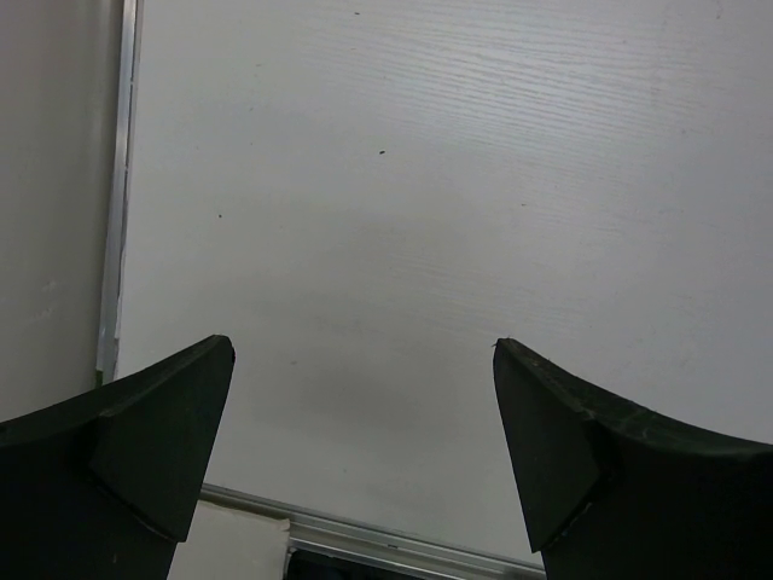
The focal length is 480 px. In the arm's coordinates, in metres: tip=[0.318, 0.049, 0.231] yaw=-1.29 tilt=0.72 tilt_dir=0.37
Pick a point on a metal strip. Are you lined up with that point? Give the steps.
Metal strip: at (315, 532)
Where the gripper would land if lowered straight down: (395, 268)
Gap right in the image ≈ -0.071 m
Gap up in the image ≈ -0.242 m
Image right, in the arm's axes = (cos(yaw), sin(yaw)) = (cos(-1.29), sin(-1.29)) = (0.277, -0.961)
Image up, in the arm's axes = (-sin(yaw), cos(yaw)) = (0.961, 0.277)
Move = gap right × image right + gap up × image up = -0.071 × (0.277, -0.961) + (-0.242) × (0.961, 0.277) = (-0.252, 0.001) m
Goal = tip + move = (0.318, 0.049) + (-0.252, 0.001) = (0.066, 0.050) m
Distance to move = √((-0.252)² + 0.001²) = 0.252 m
Lined up (within 0.02 m)? 0.252 ≥ 0.02, so no
